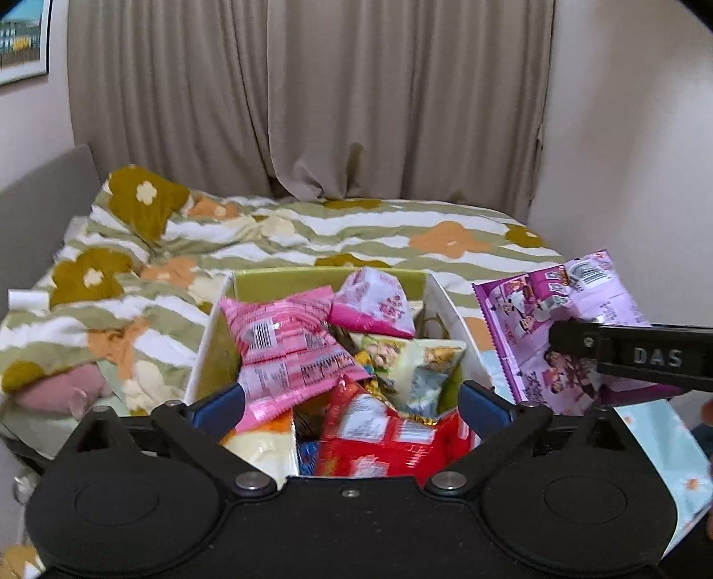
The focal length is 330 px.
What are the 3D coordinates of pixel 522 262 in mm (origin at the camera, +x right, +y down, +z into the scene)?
(586, -164, 1023)

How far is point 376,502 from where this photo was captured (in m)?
0.056

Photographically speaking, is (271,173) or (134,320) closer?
(134,320)

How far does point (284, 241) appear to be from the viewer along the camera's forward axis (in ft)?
3.358

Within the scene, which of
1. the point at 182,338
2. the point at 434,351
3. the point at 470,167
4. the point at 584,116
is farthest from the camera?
the point at 470,167

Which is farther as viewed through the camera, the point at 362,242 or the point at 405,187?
the point at 405,187

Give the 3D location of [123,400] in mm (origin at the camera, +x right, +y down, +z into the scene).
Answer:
(-486, 193, 571)

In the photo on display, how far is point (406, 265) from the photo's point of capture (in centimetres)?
93.4

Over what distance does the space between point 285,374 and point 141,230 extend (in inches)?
38.83

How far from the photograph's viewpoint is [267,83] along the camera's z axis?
1.015m

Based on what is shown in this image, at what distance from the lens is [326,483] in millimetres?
62

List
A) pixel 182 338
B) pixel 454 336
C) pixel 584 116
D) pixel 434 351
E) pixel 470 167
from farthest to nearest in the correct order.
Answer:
1. pixel 470 167
2. pixel 584 116
3. pixel 182 338
4. pixel 454 336
5. pixel 434 351

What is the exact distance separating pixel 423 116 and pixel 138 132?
1241mm

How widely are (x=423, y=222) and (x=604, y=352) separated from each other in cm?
110.3

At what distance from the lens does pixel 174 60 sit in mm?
907

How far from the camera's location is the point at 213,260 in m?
0.945

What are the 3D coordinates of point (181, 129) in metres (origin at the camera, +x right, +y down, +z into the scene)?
(-0.720, -0.766, 1.122)

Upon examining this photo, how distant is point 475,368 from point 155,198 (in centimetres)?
108.0

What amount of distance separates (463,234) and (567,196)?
0.586 m

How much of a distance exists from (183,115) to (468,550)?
1.519 meters

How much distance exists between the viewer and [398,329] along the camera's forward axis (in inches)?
12.98

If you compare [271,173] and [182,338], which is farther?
[271,173]

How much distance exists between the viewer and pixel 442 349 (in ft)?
1.013
